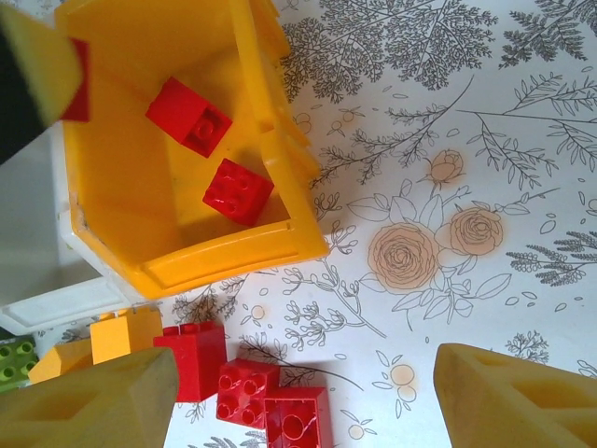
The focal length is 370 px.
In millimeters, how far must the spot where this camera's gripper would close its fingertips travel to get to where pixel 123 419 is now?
43

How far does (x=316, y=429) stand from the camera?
0.629ft

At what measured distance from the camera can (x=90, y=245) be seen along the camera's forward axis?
194mm

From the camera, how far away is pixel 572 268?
18.0 cm

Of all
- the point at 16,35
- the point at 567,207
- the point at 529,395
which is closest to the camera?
the point at 529,395

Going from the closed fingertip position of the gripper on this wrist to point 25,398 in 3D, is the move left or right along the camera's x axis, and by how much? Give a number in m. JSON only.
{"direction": "left", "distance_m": 0.052}

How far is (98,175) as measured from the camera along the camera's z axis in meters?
0.204

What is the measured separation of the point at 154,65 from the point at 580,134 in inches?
10.68

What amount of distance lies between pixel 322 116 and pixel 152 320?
0.587 ft

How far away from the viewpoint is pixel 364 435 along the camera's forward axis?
7.99 inches

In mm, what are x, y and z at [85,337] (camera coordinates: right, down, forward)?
(-168, 88, 280)

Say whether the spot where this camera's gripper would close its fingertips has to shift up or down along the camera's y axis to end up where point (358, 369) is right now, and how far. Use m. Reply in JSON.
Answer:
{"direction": "down", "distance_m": 0.048}

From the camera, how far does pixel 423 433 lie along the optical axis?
19.3 centimetres

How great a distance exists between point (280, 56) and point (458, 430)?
23.6cm

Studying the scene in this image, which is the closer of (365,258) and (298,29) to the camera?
(365,258)

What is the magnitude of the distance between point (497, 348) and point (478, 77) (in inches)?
5.89

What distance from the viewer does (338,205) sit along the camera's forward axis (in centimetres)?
22.5

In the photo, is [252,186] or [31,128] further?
[252,186]

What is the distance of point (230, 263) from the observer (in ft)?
0.673

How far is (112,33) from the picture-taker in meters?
0.227

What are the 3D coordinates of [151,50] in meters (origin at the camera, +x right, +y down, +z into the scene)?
(-0.103, -0.119, 0.249)

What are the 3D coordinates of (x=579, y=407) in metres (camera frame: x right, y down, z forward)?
(0.049, 0.033, 0.064)

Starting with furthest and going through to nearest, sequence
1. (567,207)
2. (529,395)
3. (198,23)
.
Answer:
(198,23), (567,207), (529,395)

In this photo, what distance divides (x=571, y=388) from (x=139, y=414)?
85 millimetres

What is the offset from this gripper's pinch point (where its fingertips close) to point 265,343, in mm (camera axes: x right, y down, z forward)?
(-24, 40, 136)

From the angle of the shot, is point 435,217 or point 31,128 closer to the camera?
point 31,128

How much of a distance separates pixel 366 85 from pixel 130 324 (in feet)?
0.699
